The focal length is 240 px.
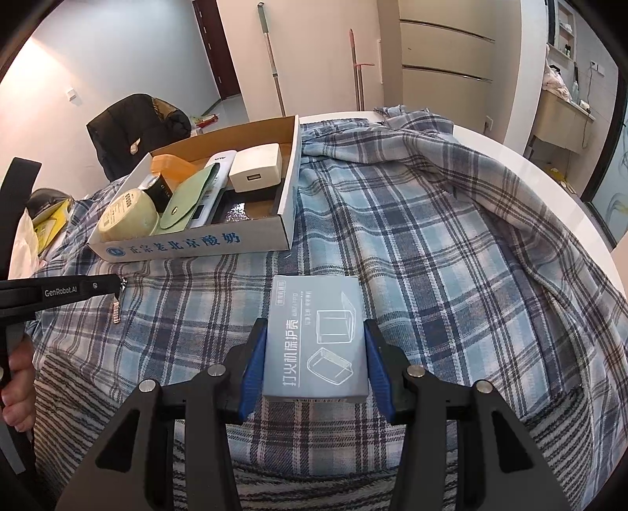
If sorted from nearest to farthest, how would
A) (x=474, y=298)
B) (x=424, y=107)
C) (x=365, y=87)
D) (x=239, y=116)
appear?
(x=474, y=298) → (x=424, y=107) → (x=365, y=87) → (x=239, y=116)

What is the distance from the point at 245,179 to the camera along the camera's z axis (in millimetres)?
201

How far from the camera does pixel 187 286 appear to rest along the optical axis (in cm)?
18.5

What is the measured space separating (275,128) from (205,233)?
0.598 feet

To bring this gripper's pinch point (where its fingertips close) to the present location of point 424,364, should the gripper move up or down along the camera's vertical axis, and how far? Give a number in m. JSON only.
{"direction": "down", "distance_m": 0.024}

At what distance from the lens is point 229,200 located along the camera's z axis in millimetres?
222

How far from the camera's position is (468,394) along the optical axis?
0.062m

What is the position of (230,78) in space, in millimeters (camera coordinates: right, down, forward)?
(-1397, -3125, 3058)

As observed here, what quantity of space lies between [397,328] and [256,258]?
11.8 cm

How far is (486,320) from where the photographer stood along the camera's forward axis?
13.2 centimetres

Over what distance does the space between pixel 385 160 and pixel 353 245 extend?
0.385 ft

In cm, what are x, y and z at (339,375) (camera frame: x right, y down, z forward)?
(1.2, 4.9, 9.7)

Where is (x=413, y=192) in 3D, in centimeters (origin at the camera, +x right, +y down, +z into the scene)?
(9.8, -6.8, 21.4)

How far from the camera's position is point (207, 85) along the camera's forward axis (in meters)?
2.876

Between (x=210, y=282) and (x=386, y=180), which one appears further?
(x=386, y=180)

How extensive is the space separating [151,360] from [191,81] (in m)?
3.887

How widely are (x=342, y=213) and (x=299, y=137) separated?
117mm

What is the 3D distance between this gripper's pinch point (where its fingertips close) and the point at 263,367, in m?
0.039

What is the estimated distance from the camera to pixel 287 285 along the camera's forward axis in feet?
0.406

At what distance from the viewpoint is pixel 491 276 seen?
0.494 feet

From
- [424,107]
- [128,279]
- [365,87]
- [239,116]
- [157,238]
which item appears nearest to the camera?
[157,238]

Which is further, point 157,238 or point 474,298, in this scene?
point 157,238

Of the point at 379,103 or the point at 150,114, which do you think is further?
the point at 379,103

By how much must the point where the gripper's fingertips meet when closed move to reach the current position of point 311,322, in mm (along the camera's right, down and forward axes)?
(-2, -8, -17)

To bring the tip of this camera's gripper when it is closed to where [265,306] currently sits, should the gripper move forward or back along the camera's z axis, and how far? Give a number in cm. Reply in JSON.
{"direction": "forward", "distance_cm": 3.5}

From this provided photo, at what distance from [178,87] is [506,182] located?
3568 mm

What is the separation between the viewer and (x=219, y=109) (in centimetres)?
298.5
